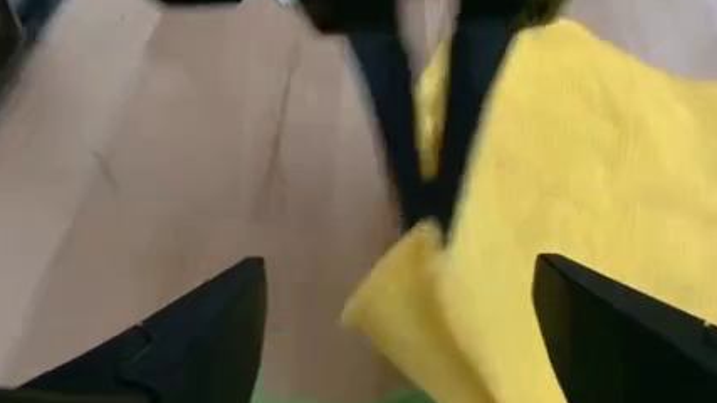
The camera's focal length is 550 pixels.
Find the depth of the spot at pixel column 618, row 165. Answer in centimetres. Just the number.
28.0

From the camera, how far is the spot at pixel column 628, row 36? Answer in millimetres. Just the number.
370

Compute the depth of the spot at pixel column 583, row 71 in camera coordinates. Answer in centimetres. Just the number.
31.0

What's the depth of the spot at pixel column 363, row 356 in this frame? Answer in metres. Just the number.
0.192

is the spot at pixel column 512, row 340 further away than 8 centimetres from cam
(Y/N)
Y.

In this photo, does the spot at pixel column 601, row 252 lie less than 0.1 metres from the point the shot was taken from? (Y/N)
N.

